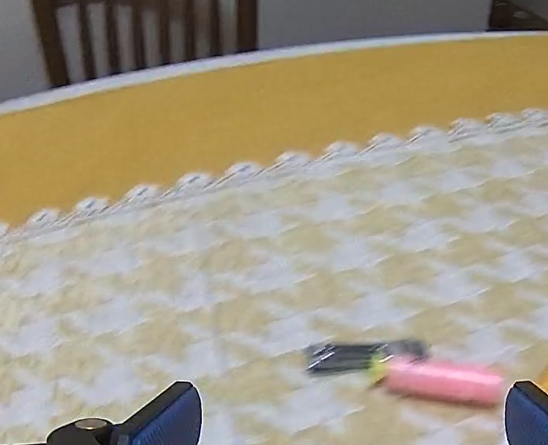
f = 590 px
Between pixel (x=183, y=85) and pixel (x=220, y=41), which is at greater depth?
pixel (x=220, y=41)

Would pixel (x=509, y=36) be farther from the viewpoint than pixel (x=151, y=9)? Reply YES or NO.
NO

Which is closer: pixel (x=323, y=18), pixel (x=538, y=272)?
pixel (x=538, y=272)

Could you check if pixel (x=414, y=302) is closer to the camera than 20 centimeters? Reply YES or NO.
NO

Any idea how far pixel (x=183, y=85) is from pixel (x=151, y=9)? A rough figure will do.
around 67 centimeters

